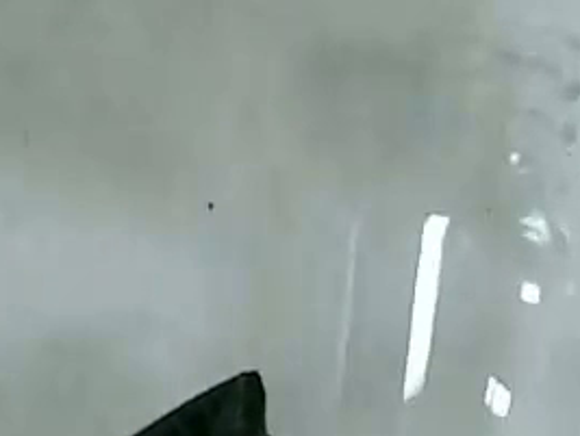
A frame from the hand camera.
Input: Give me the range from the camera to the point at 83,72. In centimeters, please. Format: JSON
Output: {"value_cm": 15.1}
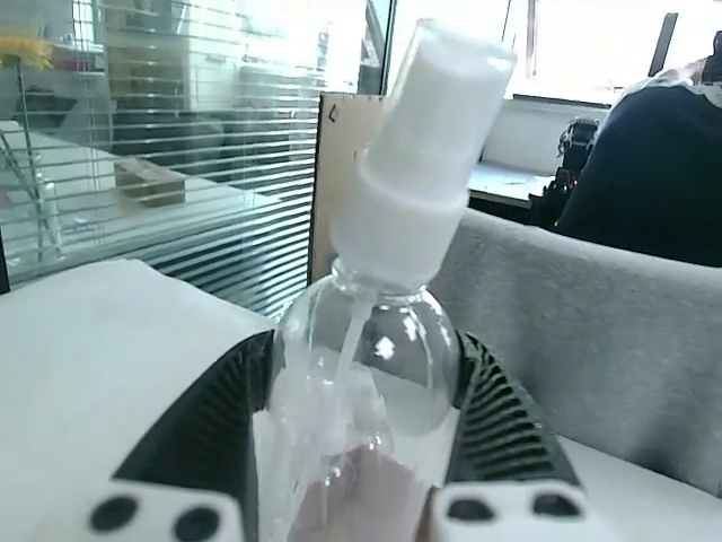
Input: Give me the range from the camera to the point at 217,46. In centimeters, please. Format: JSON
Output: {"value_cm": 90.7}
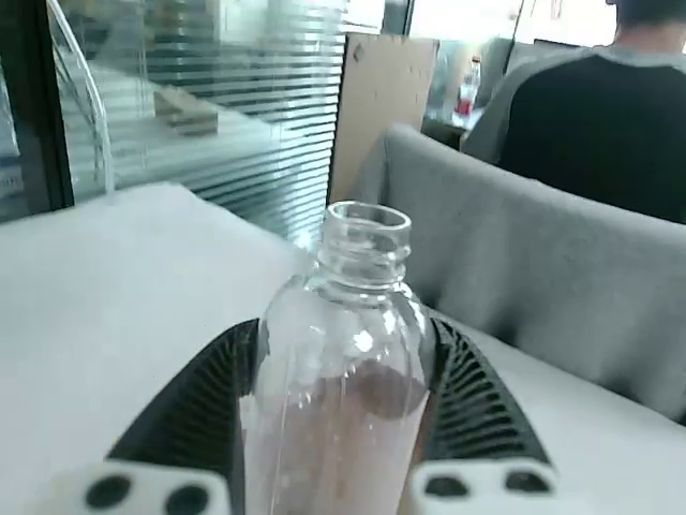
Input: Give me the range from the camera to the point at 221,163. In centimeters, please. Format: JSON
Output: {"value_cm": 102.2}
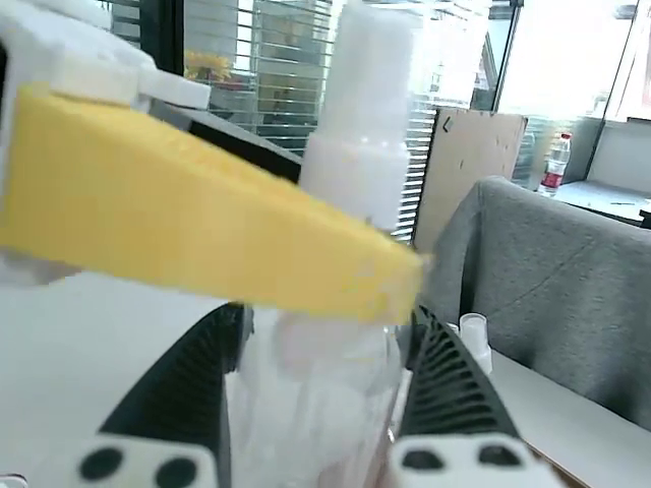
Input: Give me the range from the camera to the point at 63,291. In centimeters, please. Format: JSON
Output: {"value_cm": 60.5}
